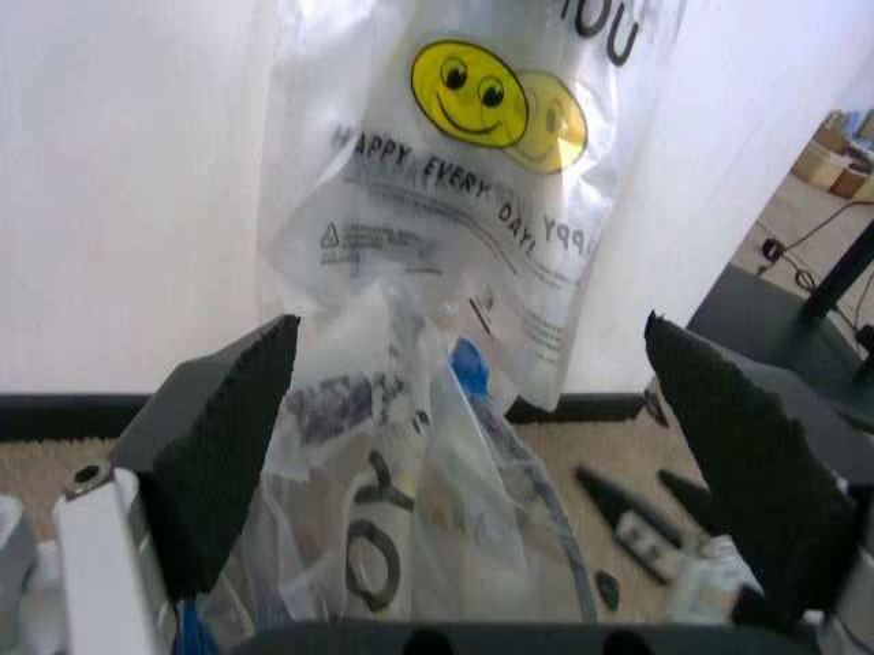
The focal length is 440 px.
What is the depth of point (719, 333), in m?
1.057
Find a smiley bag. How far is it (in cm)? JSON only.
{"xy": [451, 139], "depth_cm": 39.7}
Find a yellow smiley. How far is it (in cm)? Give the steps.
Location: (469, 94)
Edge pixels: (412, 78), (526, 107)
Size in pixels = sqrt((526 - 412)^2 + (107 - 78)^2) = 118 px
Actual size ≈ 10.1 cm
Depth = focal length * actual size / size in pixels = 440 * 10.1 / 118 = 37.7 cm
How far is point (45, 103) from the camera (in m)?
0.323
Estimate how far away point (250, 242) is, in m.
0.427
